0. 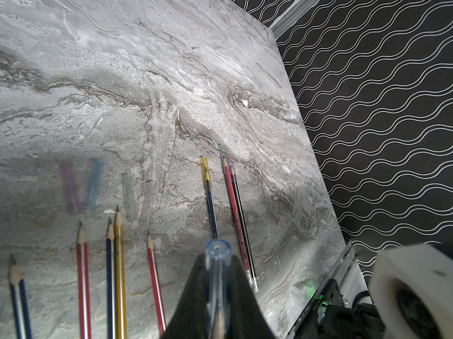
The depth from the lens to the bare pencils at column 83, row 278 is 0.16 metres.
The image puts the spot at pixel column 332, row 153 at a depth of 0.60 metres.
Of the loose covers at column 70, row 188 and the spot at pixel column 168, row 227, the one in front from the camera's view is the loose covers at column 70, row 188.
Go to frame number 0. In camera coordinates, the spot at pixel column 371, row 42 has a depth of 0.51 metres.
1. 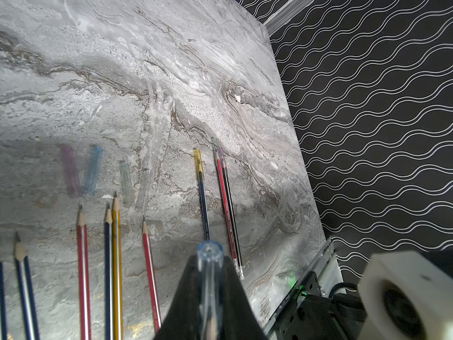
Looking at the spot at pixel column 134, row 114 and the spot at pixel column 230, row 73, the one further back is the spot at pixel column 230, row 73.
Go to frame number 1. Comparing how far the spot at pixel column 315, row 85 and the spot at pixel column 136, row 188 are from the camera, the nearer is the spot at pixel column 136, row 188.
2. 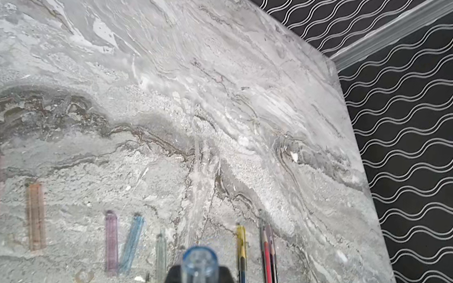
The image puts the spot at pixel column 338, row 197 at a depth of 0.55 metres.
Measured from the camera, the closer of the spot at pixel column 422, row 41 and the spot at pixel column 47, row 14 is the spot at pixel column 47, row 14.
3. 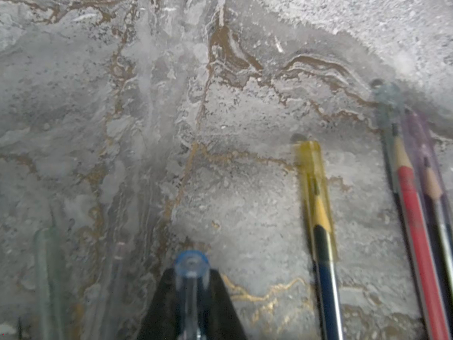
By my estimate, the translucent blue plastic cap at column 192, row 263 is 0.10 metres from the camera.
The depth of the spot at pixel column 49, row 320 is 0.09 metres.
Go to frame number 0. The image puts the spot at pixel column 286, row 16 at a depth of 0.64 metres.
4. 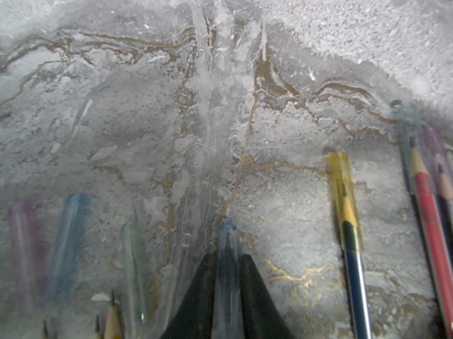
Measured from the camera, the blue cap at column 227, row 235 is 0.10 metres away.
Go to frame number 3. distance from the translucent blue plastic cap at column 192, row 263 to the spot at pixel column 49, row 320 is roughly 0.06 metres
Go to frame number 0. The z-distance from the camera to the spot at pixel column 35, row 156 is 0.16 metres.
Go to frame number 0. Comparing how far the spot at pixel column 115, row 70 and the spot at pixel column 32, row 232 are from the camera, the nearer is the spot at pixel column 32, row 232.
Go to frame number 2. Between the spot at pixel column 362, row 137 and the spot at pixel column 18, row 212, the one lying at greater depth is the spot at pixel column 362, row 137.
